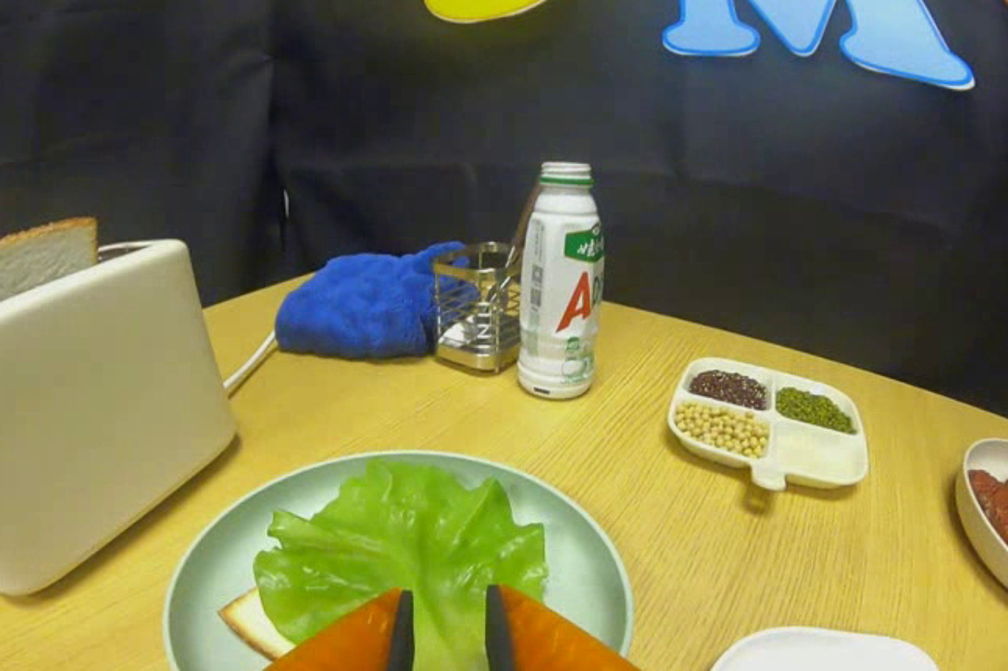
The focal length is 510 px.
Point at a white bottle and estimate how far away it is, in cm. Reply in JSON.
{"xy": [560, 236], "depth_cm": 34.4}
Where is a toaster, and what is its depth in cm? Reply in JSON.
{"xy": [47, 408], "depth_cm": 19.3}
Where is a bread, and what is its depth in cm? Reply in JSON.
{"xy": [242, 614], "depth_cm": 18.1}
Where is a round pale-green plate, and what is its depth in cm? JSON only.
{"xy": [589, 595], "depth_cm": 20.8}
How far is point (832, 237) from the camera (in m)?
0.399
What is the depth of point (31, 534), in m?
0.187
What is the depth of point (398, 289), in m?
0.467
